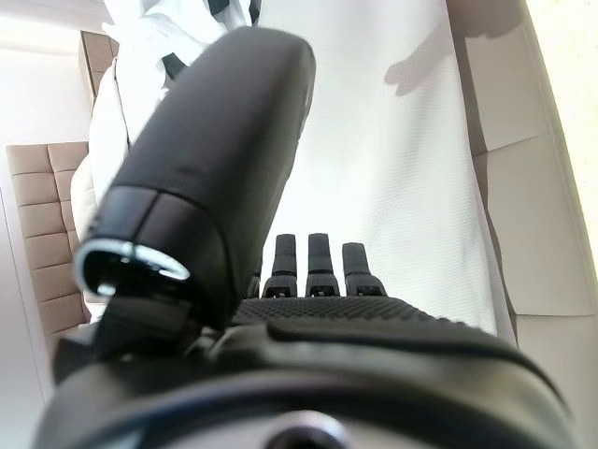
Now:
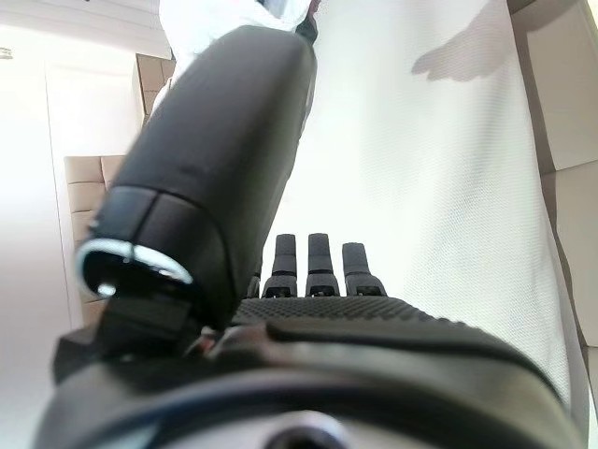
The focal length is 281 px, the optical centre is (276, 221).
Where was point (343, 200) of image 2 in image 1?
[294, 187]
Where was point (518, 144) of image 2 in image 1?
[451, 130]
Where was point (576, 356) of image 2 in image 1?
[504, 323]
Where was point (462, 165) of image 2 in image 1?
[401, 151]
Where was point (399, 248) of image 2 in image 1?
[345, 232]
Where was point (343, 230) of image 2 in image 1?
[295, 217]
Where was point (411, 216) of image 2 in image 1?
[356, 201]
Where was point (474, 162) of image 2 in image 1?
[411, 148]
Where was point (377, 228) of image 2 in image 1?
[326, 214]
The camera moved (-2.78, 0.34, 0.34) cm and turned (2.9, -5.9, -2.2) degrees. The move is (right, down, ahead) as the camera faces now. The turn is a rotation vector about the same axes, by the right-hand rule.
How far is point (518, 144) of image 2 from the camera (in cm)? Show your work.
Match in image 1: (451, 130)
Lens distortion: small
Without the rotation = (451, 130) rotated by (-2.9, 5.9, 2.2) degrees = (494, 147)
Disparity in x = 494 - 518 = -24 px
Pixels from centre = 494 - 276 = 218 px
Depth = (focal length × move right - pixels from centre × move ahead) / disparity = (281 × (-2.78) - 218 × 0.34) / (-24) = (-781.18 - 74.12) / (-24) = -855.3 / (-24) = 35.6 cm
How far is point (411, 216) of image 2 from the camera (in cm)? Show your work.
Match in image 1: (356, 201)
Lens distortion: small
Without the rotation = (356, 201) rotated by (-2.9, 5.9, 2.2) degrees = (389, 219)
Disparity in x = 389 - 411 = -22 px
Pixels from centre = 389 - 276 = 113 px
Depth = (focal length × move right - pixels from centre × move ahead) / disparity = (281 × (-2.78) - 113 × 0.34) / (-22) = (-781.18 - 38.42) / (-22) = -819.6 / (-22) = 37.3 cm
